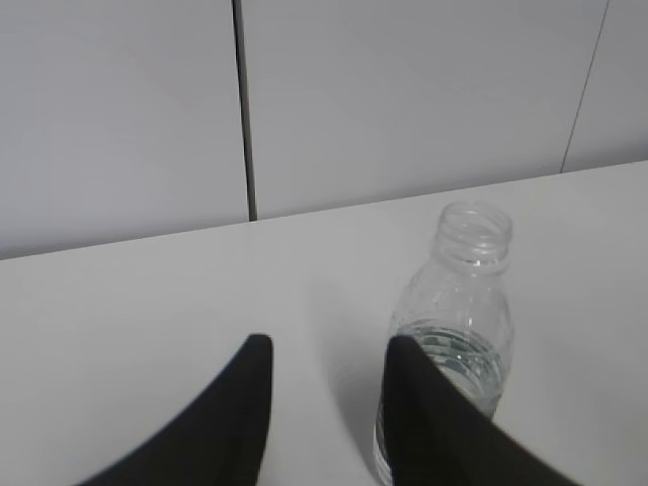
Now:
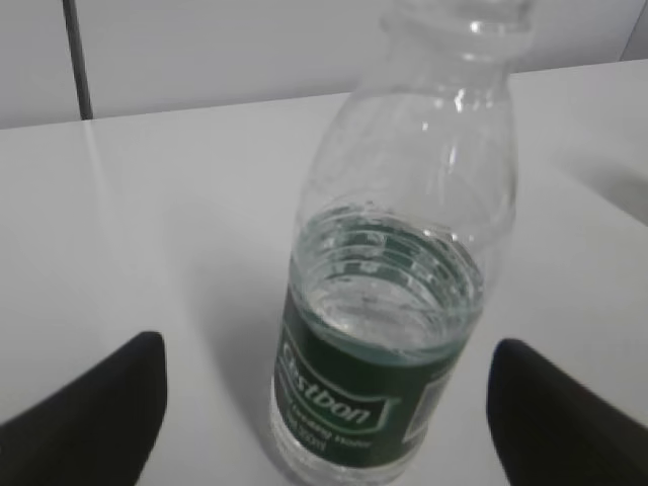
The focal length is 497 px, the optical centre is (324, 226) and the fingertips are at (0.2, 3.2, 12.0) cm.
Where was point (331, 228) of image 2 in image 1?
[413, 333]
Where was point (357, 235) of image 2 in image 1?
[431, 338]
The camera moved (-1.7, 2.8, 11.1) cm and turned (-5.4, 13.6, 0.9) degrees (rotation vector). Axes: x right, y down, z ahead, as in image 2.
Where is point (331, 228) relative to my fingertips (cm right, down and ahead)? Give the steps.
In image 1: (413, 333)
Lens distortion: small
Corrected for the turn = (413, 333) rotated by (5.4, -13.6, -0.9) degrees = (295, 283)
Parallax in y = 283 - 228 = 55 px
Pixels from centre = 283 - 226 = 57 px
Depth = (focal length * move down - pixels from centre * move ahead) / parallax = (497 * 2.8 - 57 * 11.1) / 55 = (1391.6 - 632.7) / 55 = 758.9 / 55 = 13.8 cm
Right of the camera = (x - centre x) * depth / focal length = (331 - 324) * 13.8 / 497 = 0.2 cm
Down from the camera = (y - centre y) * depth / focal length = (228 - 226) * 13.8 / 497 = 0.1 cm
Offset = (right, down, depth) - fingertips = (0.2, 0.1, 13.8) - (0.2, 3.2, 12.0) = (0.0, -3.1, 1.8) cm
If I closed now, would that point be between the fingertips? no
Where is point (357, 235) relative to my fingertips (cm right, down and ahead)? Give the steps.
In image 1: (431, 338)
Lens distortion: small
Corrected for the turn = (431, 338) rotated by (5.4, -13.6, -0.9) degrees = (312, 287)
Parallax in y = 287 - 235 = 52 px
Pixels from centre = 287 - 226 = 61 px
Depth = (focal length * move down - pixels from centre * move ahead) / parallax = (497 * 2.8 - 61 * 11.1) / 52 = (1391.6 - 677.1) / 52 = 714.5 / 52 = 13.7 cm
Right of the camera = (x - centre x) * depth / focal length = (357 - 324) * 13.7 / 497 = 0.9 cm
Down from the camera = (y - centre y) * depth / focal length = (235 - 226) * 13.7 / 497 = 0.2 cm
Offset = (right, down, depth) - fingertips = (0.9, 0.2, 13.7) - (0.2, 3.2, 12.0) = (0.7, -3.0, 1.7) cm
If I closed now, would that point be between the fingertips? no
